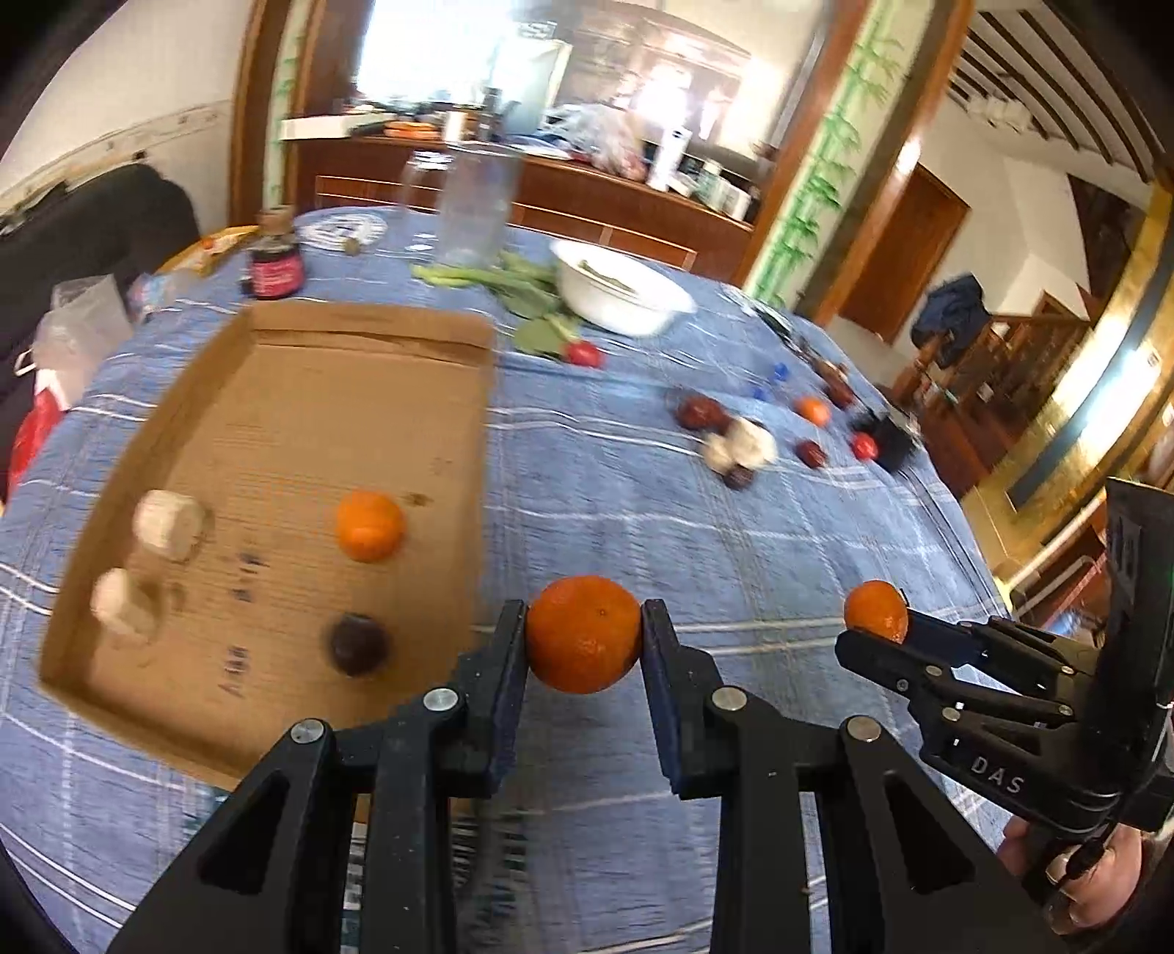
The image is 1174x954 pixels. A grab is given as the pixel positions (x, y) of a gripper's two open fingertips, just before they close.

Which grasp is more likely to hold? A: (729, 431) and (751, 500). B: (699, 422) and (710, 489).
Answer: A

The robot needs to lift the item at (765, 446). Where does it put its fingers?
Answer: [[722, 429], [759, 500]]

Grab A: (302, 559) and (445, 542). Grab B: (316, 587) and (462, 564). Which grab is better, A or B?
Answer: A

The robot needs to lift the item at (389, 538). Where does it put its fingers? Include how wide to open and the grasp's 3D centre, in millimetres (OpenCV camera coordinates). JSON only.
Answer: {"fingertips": [[318, 546], [426, 530]], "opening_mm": 56, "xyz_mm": [-103, 21, 200]}

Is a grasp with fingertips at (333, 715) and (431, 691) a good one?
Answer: No

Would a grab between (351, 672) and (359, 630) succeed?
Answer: No

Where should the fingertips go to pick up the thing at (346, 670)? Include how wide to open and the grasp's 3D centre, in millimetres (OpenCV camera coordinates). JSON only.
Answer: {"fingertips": [[310, 670], [406, 632]], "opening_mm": 47, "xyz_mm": [-95, 66, 165]}

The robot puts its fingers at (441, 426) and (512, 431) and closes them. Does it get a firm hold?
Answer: No

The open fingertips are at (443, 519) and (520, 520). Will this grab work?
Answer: No

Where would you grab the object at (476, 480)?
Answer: [[455, 460], [500, 465]]

